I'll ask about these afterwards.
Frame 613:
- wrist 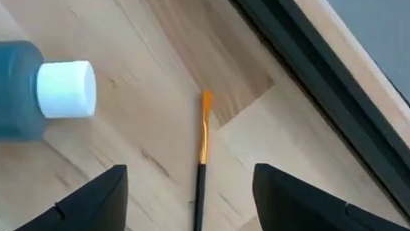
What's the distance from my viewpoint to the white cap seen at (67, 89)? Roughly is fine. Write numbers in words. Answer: fifteen centimetres
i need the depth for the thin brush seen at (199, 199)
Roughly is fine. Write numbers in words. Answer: nineteen centimetres
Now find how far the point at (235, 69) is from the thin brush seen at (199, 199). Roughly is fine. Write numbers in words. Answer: eight centimetres
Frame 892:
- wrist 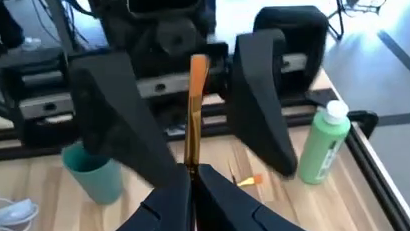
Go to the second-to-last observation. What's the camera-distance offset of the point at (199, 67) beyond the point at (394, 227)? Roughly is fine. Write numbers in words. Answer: twelve centimetres
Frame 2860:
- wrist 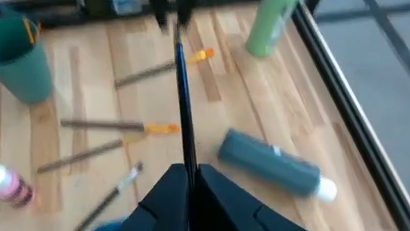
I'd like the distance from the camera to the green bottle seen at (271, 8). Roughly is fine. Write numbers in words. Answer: fifty-one centimetres
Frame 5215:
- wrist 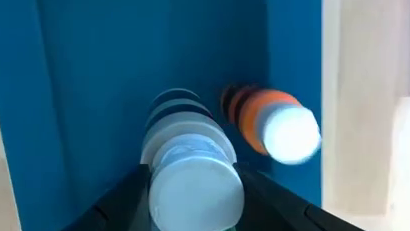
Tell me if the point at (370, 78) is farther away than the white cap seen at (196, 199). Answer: yes
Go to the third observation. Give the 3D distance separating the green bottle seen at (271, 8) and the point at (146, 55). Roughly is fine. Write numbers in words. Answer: twenty-two centimetres
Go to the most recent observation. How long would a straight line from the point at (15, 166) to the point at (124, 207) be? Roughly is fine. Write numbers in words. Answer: fifteen centimetres
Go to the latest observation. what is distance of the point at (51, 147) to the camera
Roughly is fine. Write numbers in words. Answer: twenty-three centimetres
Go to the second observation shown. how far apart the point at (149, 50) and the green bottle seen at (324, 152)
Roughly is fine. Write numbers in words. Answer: forty centimetres
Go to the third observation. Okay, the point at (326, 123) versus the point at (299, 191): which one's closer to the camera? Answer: the point at (299, 191)
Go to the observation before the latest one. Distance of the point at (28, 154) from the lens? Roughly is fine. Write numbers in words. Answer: forty-five centimetres
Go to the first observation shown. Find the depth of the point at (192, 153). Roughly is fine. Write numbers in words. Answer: nineteen centimetres
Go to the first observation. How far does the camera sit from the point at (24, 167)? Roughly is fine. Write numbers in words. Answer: eighteen centimetres
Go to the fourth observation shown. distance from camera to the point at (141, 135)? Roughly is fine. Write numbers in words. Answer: twenty-five centimetres
